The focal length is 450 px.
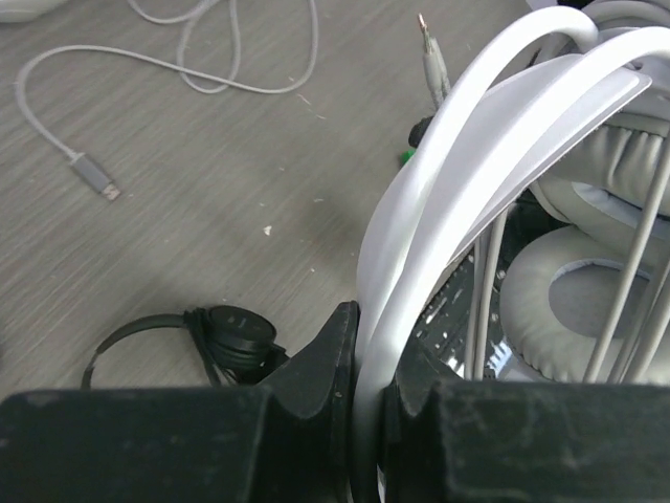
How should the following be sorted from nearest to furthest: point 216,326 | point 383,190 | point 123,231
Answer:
point 216,326
point 123,231
point 383,190

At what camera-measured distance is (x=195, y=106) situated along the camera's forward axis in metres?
0.47

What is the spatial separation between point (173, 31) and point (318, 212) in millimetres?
233

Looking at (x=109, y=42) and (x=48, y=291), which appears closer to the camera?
(x=48, y=291)

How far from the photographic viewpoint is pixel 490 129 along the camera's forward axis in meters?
0.09

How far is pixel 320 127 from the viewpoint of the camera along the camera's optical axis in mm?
513

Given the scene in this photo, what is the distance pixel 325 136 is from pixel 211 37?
15.3 centimetres

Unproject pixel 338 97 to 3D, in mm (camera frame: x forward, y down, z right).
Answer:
(524, -177, 5)

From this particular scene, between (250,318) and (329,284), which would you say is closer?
(250,318)

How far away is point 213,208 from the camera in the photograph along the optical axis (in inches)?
18.35

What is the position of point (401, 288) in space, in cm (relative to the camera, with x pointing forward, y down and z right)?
(8.7, 0.7, 1.3)

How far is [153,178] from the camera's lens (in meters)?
0.45

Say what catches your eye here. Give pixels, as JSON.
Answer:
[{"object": "grey USB cable", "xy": [92, 173]}, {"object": "band", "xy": [475, 157]}]

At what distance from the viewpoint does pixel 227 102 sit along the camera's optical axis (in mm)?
482

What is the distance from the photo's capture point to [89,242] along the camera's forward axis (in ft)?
1.41

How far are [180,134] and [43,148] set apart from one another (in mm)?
116

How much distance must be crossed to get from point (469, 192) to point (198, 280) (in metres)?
0.41

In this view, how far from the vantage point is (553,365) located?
0.20 meters
